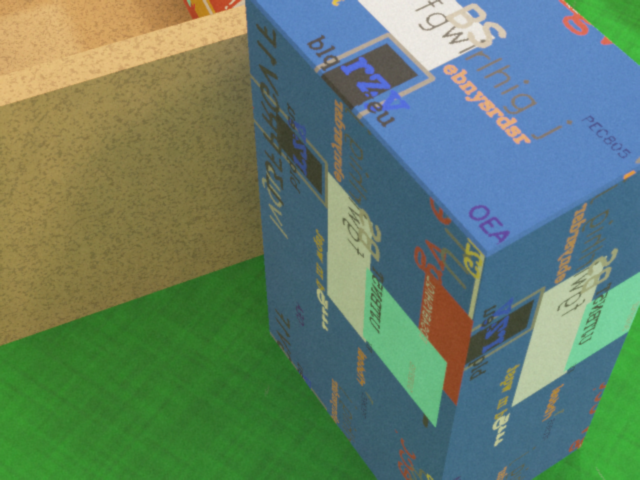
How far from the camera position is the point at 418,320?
291 mm

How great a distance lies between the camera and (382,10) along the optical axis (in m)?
0.286

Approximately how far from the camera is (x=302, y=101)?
0.953 feet

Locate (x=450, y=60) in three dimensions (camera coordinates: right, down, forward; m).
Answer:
(0.032, -0.044, 0.275)

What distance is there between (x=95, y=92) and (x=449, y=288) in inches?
5.57

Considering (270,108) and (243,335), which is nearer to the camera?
(270,108)

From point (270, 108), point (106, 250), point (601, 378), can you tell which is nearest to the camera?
point (270, 108)

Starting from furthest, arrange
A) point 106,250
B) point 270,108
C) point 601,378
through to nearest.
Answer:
point 106,250, point 601,378, point 270,108

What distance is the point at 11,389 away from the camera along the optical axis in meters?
0.414

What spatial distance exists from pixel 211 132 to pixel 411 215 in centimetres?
13.5

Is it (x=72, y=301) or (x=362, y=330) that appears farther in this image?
(x=72, y=301)

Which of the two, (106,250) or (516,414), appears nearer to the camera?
(516,414)

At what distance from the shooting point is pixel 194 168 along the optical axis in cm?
39.3

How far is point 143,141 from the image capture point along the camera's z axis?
1.220 ft

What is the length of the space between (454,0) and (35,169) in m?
0.151

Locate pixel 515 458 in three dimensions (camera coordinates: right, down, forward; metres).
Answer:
(0.063, 0.071, 0.361)

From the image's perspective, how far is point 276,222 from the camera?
35.6cm

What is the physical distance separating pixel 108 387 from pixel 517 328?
0.188 m

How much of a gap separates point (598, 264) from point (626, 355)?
0.496 feet

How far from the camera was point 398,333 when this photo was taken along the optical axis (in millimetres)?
308

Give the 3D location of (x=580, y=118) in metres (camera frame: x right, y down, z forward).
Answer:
(0.061, -0.029, 0.264)

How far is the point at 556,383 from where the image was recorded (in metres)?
0.331
